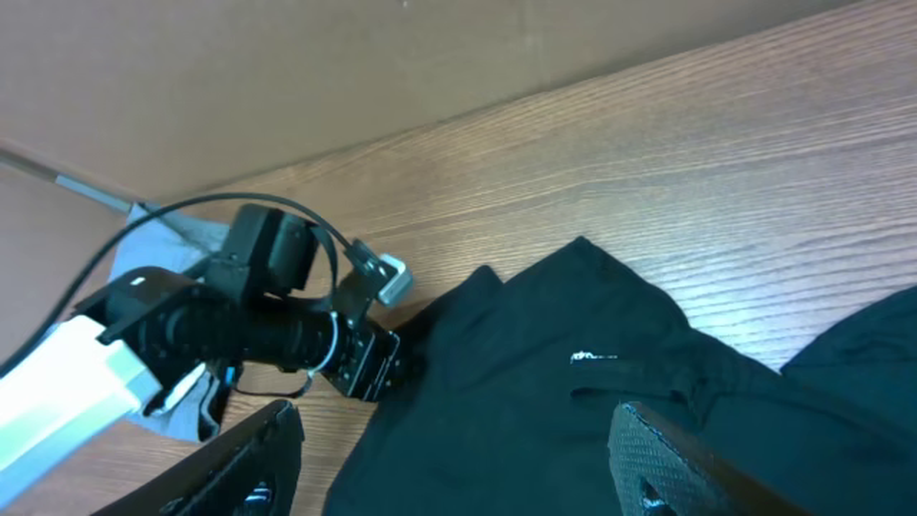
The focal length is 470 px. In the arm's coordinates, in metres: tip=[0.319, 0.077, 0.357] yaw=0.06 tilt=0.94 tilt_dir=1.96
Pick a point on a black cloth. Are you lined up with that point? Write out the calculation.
Black cloth: pixel (549, 346)
Where the gripper would land, going straight down: (630, 465)
Error right in the picture ≈ -0.062 m
Error up in the picture ≈ 0.112 m
Picture right, in the arm's axes = (cos(yaw), sin(yaw)) = (cos(0.06), sin(0.06)) = (0.998, 0.060)
Picture up, in the arm's axes = (-sin(yaw), cos(yaw)) = (-0.060, 0.998)
Move = error right · picture right + error up · picture up = -0.062 · (0.998, 0.060) + 0.112 · (-0.060, 0.998) = (-0.069, 0.108) m
Target = tip + move = (0.319, 0.077) + (-0.069, 0.108) = (0.250, 0.185) m
Distance to move = √((-0.069)² + 0.108²) = 0.128 m
Lined up (within 0.02 m)? 0.128 ≥ 0.02, so no
